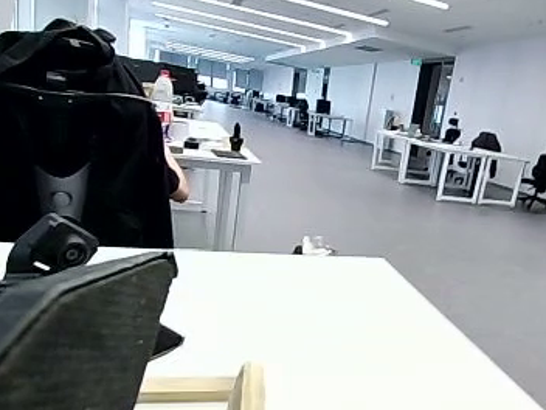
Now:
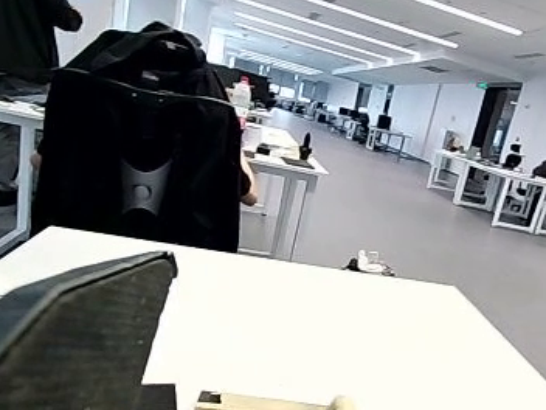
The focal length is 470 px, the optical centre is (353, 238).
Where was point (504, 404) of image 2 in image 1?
[424, 365]
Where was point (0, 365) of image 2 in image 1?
on the gripper
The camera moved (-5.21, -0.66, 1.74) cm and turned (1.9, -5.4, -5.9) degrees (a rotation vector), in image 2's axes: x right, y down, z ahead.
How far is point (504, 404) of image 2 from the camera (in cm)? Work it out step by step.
In image 1: (424, 365)
Lens distortion: small
Corrected for the turn = (424, 365) rotated by (-1.9, 5.4, 5.9) degrees = (456, 393)
Disparity in x = 456 - 504 = -48 px
Pixels from centre = 456 - 353 = 103 px
Depth = (focal length · move right - pixels from centre · move ahead) / disparity = (470 · (-5.21) - 103 · 1.74) / (-48) = (-2448.7 - 179.22) / (-48) = -2627.92 / (-48) = 54.7 cm
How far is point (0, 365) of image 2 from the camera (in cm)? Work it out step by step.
In image 1: it moves with the camera, so can't triangulate
Depth by eye ≈ 5.3 cm
